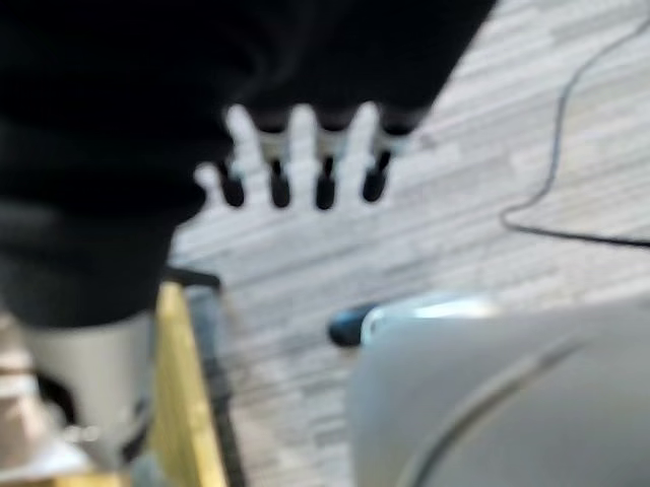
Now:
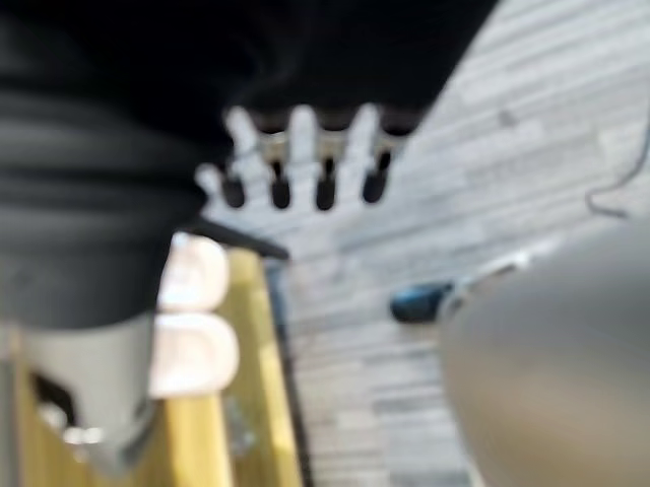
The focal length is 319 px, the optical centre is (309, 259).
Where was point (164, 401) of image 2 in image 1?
[54, 475]
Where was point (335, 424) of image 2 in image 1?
[277, 464]
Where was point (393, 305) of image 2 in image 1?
[331, 329]
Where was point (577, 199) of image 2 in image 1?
[493, 217]
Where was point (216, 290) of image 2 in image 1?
hidden
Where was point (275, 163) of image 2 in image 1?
on the gripper
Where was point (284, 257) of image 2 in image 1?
[214, 283]
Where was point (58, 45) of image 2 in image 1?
on the gripper
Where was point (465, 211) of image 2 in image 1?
[395, 231]
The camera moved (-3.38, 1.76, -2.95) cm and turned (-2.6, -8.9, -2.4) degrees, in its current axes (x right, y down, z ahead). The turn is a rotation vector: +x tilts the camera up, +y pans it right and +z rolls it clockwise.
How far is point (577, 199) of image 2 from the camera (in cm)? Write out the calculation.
In image 1: (493, 217)
Lens distortion: small
With the camera's turn undone = (493, 217) rotated by (2.6, 8.9, 2.4) degrees = (570, 206)
Shift in x = 570 - 577 = -7 px, too small to triangulate
Depth ≈ 53.0 cm
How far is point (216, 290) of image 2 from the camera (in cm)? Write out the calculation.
In image 1: hidden, so can't triangulate
Depth ≈ 37.2 cm
